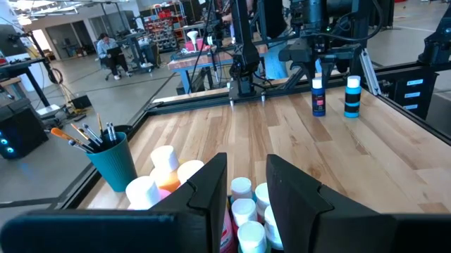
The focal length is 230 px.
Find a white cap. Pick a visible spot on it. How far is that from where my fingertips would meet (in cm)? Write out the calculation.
Where the fingertips would meet: pixel (248, 168), depth ≈ 11.0 cm
White cap: pixel (251, 231), depth ≈ 21.9 cm
Ahead = object depth − fingertip depth = 21.9 − 11.0 = 10.9 cm
Right of the fingertips ≈ 1.3 cm
Down from the fingertips ≈ 8.1 cm
Straight-line distance = √(ahead² + right² + down²) = √(10.9² + 1.3² + 8.1²) = 13.6 cm
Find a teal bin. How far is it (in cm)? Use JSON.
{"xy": [111, 161], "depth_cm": 43.2}
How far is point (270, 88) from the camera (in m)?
0.799
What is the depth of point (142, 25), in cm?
465.8
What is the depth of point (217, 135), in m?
0.612
